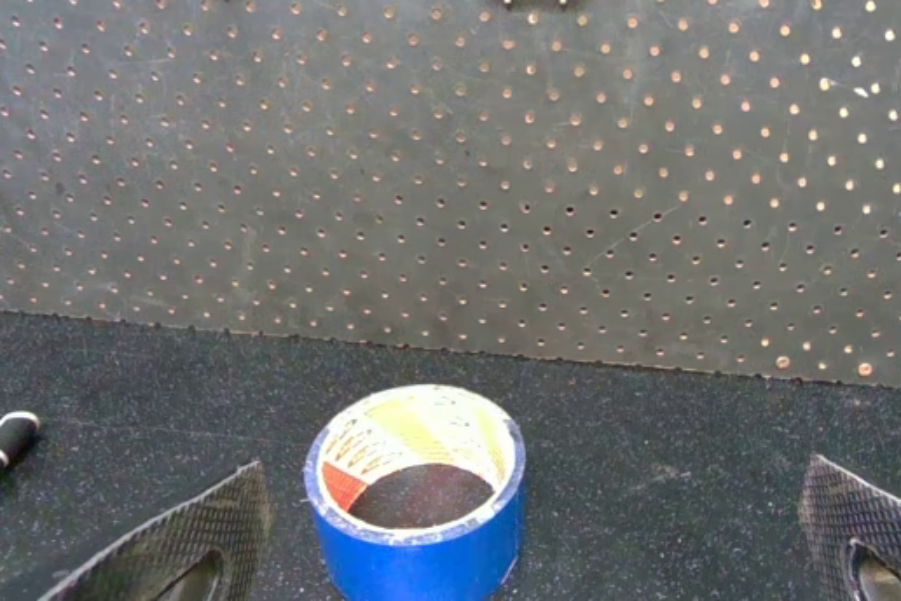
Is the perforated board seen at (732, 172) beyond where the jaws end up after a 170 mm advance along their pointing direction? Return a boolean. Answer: True
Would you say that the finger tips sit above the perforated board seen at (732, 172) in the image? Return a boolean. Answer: False.
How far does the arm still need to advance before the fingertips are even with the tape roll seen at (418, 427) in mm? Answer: Approx. 139 mm.
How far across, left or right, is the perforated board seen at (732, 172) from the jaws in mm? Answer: Best guess: 103 mm right.
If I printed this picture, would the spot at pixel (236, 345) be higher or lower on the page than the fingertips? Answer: In the picture, the spot at pixel (236, 345) appears higher than the fingertips.
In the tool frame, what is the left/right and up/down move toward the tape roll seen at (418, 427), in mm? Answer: It's 60 mm left and 115 mm down.
